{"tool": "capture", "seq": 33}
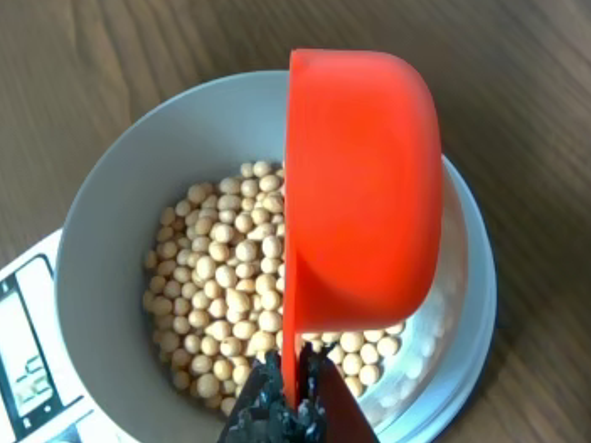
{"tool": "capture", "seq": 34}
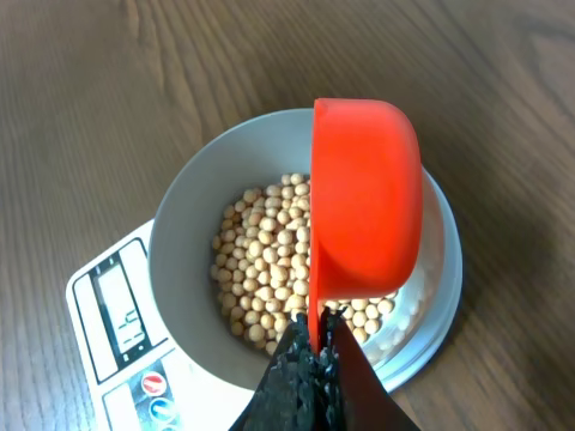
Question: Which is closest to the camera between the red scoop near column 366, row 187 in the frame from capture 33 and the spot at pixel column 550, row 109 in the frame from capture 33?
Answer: The red scoop near column 366, row 187 in the frame from capture 33

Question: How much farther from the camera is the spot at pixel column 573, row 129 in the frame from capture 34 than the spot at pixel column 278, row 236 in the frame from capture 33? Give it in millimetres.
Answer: 42 mm

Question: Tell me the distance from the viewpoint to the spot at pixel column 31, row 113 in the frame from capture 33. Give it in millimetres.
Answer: ~298 mm

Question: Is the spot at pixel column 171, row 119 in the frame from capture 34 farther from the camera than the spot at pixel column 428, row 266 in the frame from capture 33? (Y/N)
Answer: Y

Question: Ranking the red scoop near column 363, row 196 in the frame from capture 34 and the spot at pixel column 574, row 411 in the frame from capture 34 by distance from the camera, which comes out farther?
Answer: The spot at pixel column 574, row 411 in the frame from capture 34

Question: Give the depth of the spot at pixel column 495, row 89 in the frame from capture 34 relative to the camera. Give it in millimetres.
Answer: ~254 mm

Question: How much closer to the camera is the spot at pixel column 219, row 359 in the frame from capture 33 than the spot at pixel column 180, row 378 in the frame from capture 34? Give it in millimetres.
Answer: 28 mm

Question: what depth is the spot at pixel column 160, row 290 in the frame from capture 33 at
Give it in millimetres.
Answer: ~193 mm

